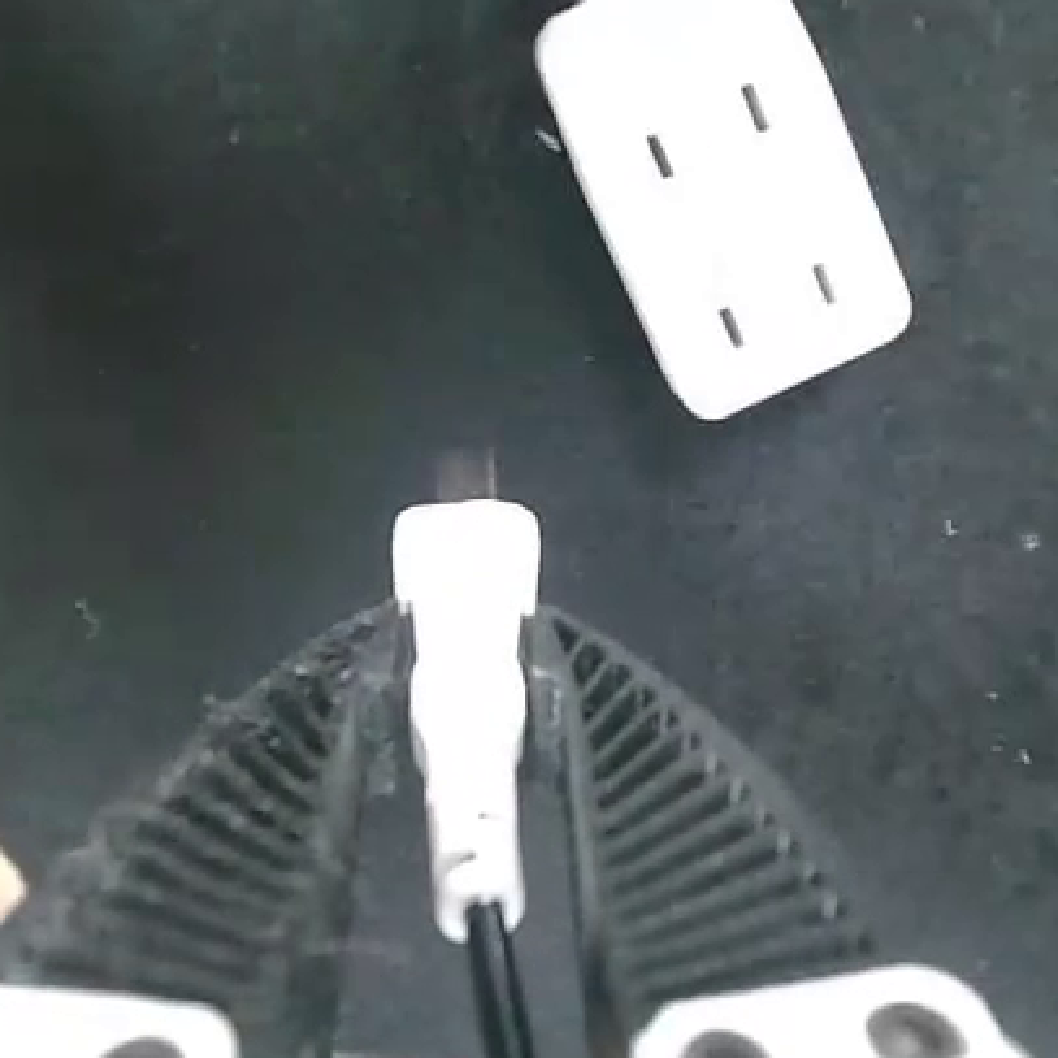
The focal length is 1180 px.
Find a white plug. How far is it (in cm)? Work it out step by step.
Position in the image: (687, 81)
Edge pixels: (587, 200), (832, 93)
Span in the image = √((832 - 587)² + (200 - 93)²) = 267 px
Real span ≈ 3.1 cm
Distance = focal length · real span / span in the image = 1180 · 3.1 / 267 = 13.7 cm
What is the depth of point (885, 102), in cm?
15.4
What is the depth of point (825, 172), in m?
0.139
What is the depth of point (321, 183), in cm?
15.7
